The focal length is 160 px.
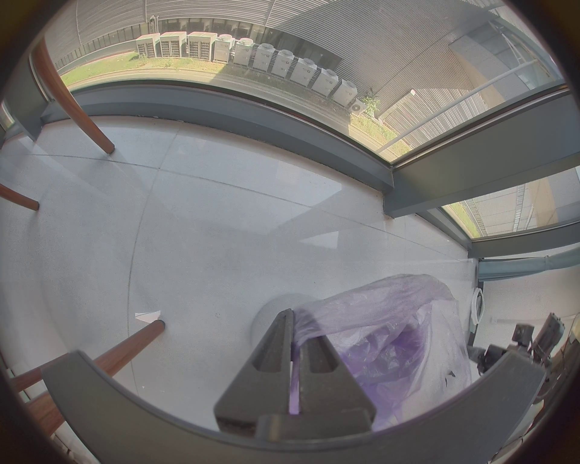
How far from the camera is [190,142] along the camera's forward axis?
29.2cm

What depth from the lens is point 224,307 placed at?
10.98 inches

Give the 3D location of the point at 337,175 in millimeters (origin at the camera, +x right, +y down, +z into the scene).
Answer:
(137, -161, 421)

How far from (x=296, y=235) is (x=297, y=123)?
0.276 meters

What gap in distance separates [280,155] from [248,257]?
256mm

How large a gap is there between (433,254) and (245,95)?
3.219ft

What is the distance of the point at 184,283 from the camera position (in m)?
0.258

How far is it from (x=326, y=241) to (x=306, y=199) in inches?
4.44

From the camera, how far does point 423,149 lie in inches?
12.94

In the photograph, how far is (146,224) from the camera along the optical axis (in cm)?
24.4

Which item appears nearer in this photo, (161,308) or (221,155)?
(161,308)

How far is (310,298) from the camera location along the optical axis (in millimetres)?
347

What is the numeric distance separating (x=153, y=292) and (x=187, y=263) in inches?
3.68

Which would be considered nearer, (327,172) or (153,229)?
(153,229)

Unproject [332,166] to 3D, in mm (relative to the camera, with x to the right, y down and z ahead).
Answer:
(119, -182, 406)

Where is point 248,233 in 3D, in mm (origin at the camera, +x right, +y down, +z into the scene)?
(-84, 4, 315)

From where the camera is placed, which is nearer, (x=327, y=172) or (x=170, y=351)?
(x=170, y=351)

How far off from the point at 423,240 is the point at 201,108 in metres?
0.907

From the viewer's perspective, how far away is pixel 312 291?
351mm

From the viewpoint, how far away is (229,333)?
0.899ft

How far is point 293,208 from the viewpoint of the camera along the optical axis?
14.12 inches
